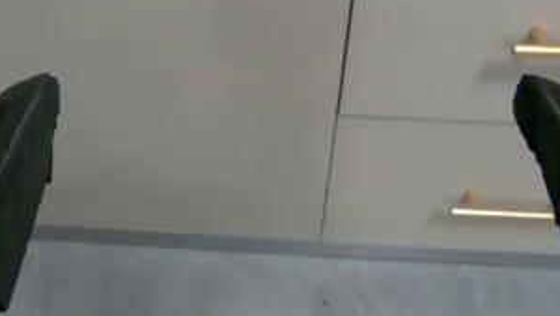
Q1. What is the range offset of point [68, 307] behind point [159, 90]?
(a) 47.1 centimetres
(b) 10.0 centimetres
(c) 21.7 centimetres
A1. c

Q2. Guess how far point [364, 186] is from the lens.
(a) 28.4 centimetres
(b) 60.4 centimetres
A2. b

Q3. Does point [189, 208] lie farther from the camera than point [215, 23]?
(a) Yes
(b) No
A3. a

Q4. Estimate the real-world distance between point [155, 30] and point [68, 307].
(a) 71.1 centimetres
(b) 24.3 centimetres
(c) 121.7 centimetres
(d) 41.6 centimetres
A4. d

